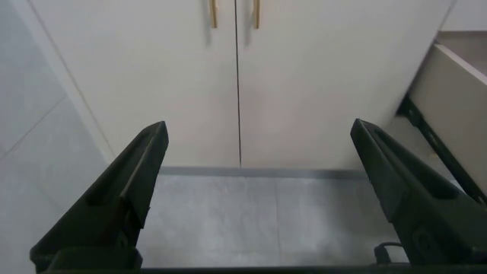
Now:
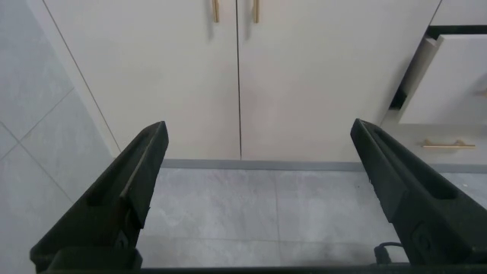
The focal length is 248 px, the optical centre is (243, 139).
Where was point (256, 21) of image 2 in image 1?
[256, 27]
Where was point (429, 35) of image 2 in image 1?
[439, 41]
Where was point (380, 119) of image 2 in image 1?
[385, 124]
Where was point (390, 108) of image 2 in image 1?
[396, 115]
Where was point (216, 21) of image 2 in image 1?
[214, 27]
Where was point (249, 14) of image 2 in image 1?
[249, 18]
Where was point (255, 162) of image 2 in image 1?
[255, 169]
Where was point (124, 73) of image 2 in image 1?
[118, 79]
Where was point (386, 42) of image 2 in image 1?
[393, 47]
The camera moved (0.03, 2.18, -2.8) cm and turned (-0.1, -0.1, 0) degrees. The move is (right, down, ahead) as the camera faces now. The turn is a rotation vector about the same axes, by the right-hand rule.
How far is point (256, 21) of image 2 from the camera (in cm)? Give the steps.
Match in image 1: (256, 27)
Lens distortion: small
Corrected for the turn = (256, 27) rotated by (0.1, 0.1, 0) degrees = (256, 26)
Shift in y = 26 − 21 = 5 px, too small to triangulate
Depth ≈ 51.9 cm
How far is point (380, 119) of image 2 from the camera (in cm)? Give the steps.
Match in image 1: (385, 124)
Lens distortion: small
Corrected for the turn = (385, 124) rotated by (0.1, 0.1, 0) degrees = (386, 124)
Shift in x = 386 − 380 = 6 px, too small to triangulate
Depth ≈ 71.4 cm
